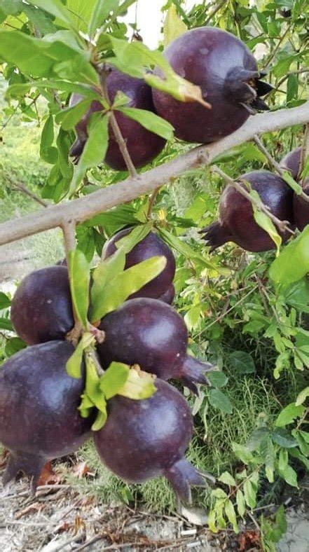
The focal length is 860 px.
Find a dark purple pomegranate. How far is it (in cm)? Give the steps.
Pixel: (150, 439)
Endpoints: (112, 398), (189, 501)
Size in pixels = sqrt((189 - 112)^2 + (501 - 398)^2) = 129 px
Physical size ≈ 9.1 cm
Depth = focal length * physical size / size in pixels = 860 * 9.1 / 129 = 60.7 cm
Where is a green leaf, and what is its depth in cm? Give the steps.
Pixel: (92, 148)
Endpoints: (71, 195), (105, 115)
Size in pixels = sqrt((105 - 71)^2 + (195 - 115)^2) = 87 px
Physical size ≈ 6.2 cm
Depth = focal length * physical size / size in pixels = 860 * 6.2 / 87 = 61.3 cm
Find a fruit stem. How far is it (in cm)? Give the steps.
Pixel: (116, 127)
Endpoints: (104, 66), (133, 176)
Size in pixels = sqrt((133 - 104)^2 + (176 - 66)^2) = 114 px
Physical size ≈ 8.5 cm
Depth = focal length * physical size / size in pixels = 860 * 8.5 / 114 = 64.1 cm
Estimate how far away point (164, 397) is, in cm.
61.6
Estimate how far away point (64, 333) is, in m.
0.656
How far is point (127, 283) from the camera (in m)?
0.624
